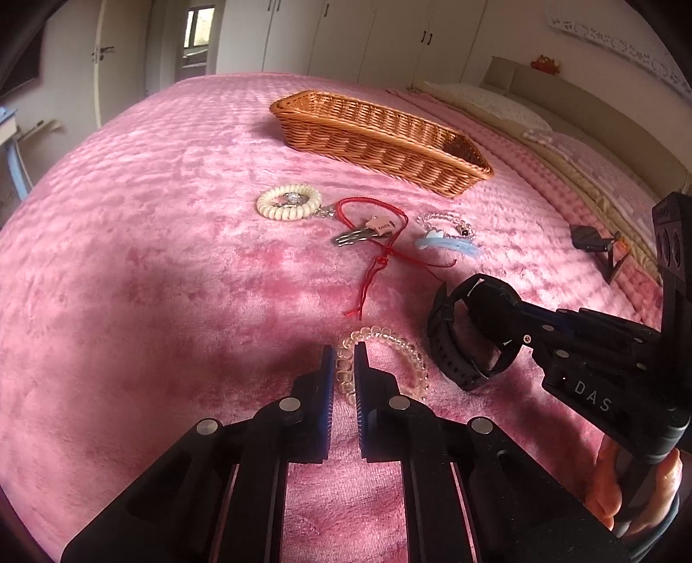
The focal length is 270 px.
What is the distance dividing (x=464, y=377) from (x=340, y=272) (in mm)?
103

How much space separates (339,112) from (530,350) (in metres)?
0.432

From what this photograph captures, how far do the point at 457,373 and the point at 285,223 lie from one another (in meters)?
0.162

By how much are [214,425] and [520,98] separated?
1.994 m

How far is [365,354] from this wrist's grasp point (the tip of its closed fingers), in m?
0.022

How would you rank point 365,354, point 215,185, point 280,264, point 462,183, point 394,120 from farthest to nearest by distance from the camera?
point 394,120
point 462,183
point 215,185
point 280,264
point 365,354

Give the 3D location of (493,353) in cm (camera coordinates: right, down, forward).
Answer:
(10.2, 4.6, 16.1)

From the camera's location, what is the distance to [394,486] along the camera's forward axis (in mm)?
96

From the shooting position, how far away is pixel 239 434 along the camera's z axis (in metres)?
0.066

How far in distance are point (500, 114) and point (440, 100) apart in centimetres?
41.4

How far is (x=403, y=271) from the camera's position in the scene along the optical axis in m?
0.194

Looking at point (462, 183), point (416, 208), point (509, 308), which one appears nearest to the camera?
point (509, 308)

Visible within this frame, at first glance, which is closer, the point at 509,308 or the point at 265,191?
the point at 509,308

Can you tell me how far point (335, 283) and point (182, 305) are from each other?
0.316 feet

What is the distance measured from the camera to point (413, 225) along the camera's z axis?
241 millimetres

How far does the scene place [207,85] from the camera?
63.5 centimetres

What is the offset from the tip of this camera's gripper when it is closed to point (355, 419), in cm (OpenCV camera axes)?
(0.5, 2.8, -1.5)

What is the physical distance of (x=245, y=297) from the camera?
5.78 inches

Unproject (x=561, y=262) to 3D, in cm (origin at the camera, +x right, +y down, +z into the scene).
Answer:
(32.1, -3.7, 30.0)

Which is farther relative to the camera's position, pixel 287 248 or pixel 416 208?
pixel 416 208

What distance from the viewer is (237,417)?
0.103 meters

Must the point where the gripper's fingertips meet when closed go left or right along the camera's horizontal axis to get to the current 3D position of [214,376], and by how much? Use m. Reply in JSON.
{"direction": "left", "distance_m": 0.063}

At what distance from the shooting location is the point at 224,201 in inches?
8.01

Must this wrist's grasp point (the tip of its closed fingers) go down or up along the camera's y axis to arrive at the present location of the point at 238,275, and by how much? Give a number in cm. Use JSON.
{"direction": "up", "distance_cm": 4.2}

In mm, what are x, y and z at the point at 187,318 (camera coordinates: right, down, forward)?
(-88, 18, 127)

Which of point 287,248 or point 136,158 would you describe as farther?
point 136,158

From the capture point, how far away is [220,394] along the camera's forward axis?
10.7 cm
